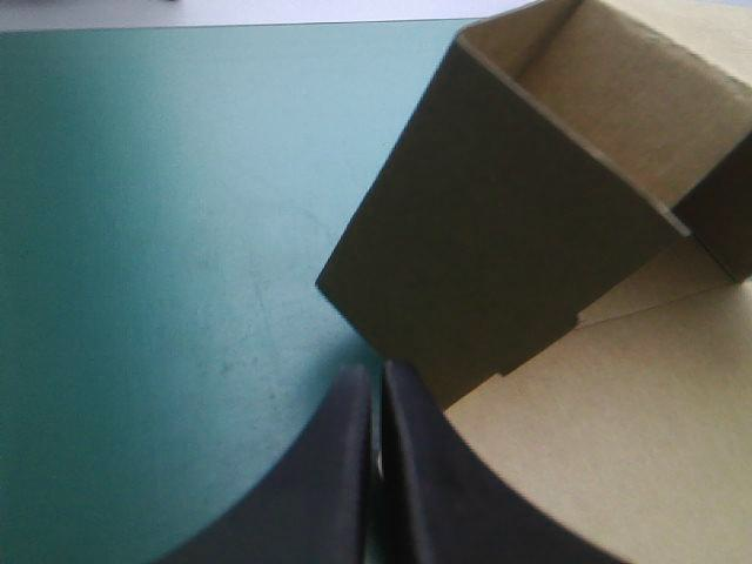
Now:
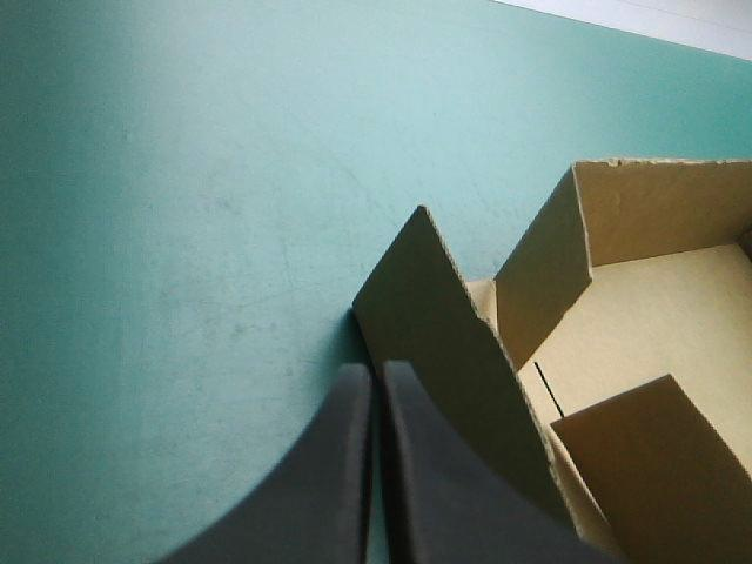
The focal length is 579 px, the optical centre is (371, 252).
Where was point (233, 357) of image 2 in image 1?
[223, 390]
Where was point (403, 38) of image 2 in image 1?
[348, 82]
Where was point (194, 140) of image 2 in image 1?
[173, 214]
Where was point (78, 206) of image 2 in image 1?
[84, 289]
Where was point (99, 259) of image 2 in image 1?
[106, 329]
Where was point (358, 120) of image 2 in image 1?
[314, 166]
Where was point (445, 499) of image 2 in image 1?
on the gripper
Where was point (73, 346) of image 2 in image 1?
[94, 402]
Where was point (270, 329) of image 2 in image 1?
[252, 362]
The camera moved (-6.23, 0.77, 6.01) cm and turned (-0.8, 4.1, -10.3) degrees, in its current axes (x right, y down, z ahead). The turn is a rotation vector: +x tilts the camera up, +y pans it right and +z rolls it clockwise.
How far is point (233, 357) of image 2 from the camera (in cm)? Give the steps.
In image 1: (223, 390)
Lens distortion: small
Corrected for the turn = (223, 390) rotated by (0.8, -4.1, 10.3) degrees = (156, 352)
Parallax in x = 156 − 233 = -77 px
Pixels from centre = 156 − 371 = -215 px
Depth = (focal length × move right − pixels from centre × move ahead) ÷ parallax = (579 × (-6.23) − (-215) × 6.01) ÷ (-77) = (-3607.17 − (-1292.15)) ÷ (-77) = -2315.02 ÷ (-77) = 30.1 cm
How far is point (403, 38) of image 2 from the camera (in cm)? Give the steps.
In image 1: (348, 82)
Lens distortion: small
Corrected for the turn = (348, 82) rotated by (0.8, -4.1, 10.3) degrees = (338, 67)
Parallax in x = 338 − 403 = -65 px
Pixels from centre = 338 − 371 = -33 px
Depth = (focal length × move right − pixels from centre × move ahead) ÷ parallax = (579 × (-6.23) − (-33) × 6.01) ÷ (-65) = (-3607.17 − (-198.33)) ÷ (-65) = -3408.84 ÷ (-65) = 52.4 cm
